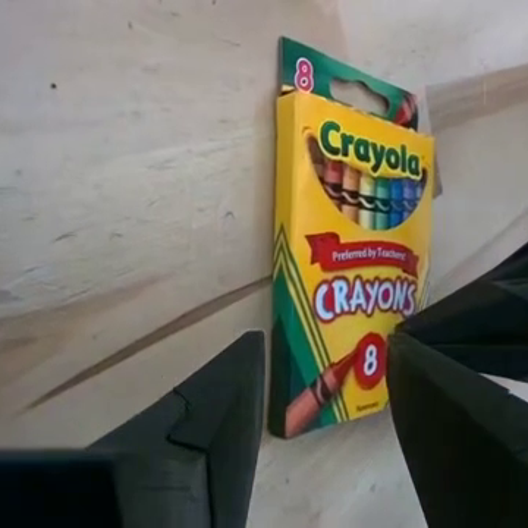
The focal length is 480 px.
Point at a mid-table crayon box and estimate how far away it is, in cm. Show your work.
Position in the image: (355, 156)
Endpoints: (348, 420), (357, 71)
Size in pixels = √((357 − 348)² + (420 − 71)²) = 349 px
Physical size ≈ 11.5 cm
Depth = focal length × physical size / size in pixels = 480 × 11.5 / 349 = 15.8 cm
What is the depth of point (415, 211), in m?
0.168
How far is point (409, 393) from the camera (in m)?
0.090
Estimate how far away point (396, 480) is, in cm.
18.4
